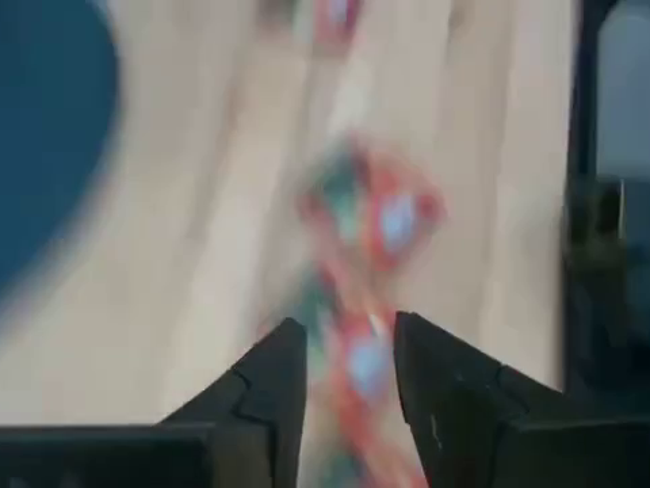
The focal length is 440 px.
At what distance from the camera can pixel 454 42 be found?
301 millimetres

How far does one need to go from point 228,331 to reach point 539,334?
17.8 cm

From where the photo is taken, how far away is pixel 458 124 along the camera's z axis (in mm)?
286

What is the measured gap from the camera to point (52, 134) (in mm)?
274

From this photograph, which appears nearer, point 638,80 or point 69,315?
point 69,315

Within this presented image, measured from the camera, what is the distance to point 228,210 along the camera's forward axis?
0.266 metres

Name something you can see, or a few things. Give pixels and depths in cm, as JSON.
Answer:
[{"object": "red sachet", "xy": [363, 358], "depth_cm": 24.6}]

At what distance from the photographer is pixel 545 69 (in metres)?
0.298

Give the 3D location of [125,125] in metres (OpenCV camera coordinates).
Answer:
(-0.130, -0.077, 0.278)

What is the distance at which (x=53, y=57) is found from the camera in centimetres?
28.8

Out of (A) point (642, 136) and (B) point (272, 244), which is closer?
(B) point (272, 244)

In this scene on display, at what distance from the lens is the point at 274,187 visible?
27.1cm

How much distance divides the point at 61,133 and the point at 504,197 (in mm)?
284

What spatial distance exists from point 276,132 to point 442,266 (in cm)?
13.2

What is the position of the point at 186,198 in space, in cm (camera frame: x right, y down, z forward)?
(-8.6, -2.8, 26.8)

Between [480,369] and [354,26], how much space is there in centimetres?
28.4

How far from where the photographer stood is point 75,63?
28.8 cm

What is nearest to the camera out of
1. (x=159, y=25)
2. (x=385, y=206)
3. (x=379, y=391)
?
(x=379, y=391)
